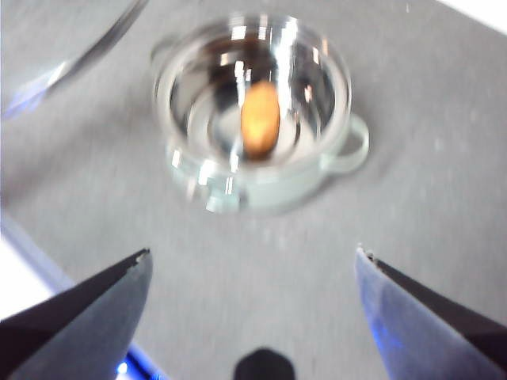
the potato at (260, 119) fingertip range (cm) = 33.6
